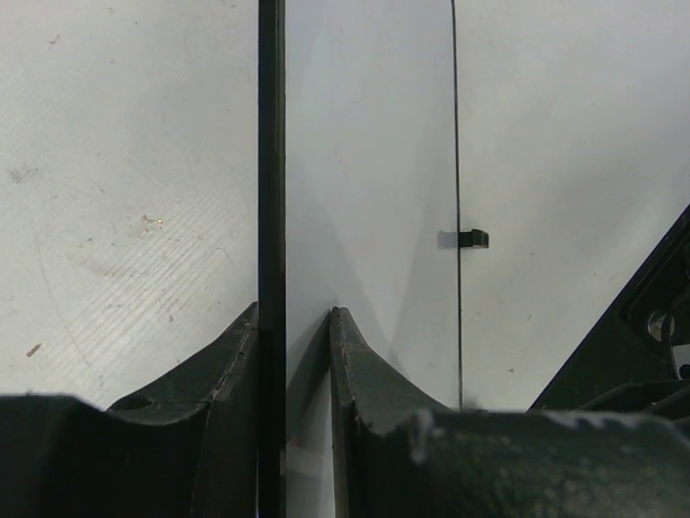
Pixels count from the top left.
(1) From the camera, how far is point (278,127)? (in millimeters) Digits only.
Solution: 123
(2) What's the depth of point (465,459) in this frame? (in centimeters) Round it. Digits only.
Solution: 3
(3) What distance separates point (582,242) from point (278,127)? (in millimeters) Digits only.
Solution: 402
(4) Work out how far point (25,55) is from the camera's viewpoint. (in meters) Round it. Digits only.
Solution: 0.32
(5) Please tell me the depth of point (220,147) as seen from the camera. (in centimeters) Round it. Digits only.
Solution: 36
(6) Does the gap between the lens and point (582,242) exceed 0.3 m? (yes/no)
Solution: Yes
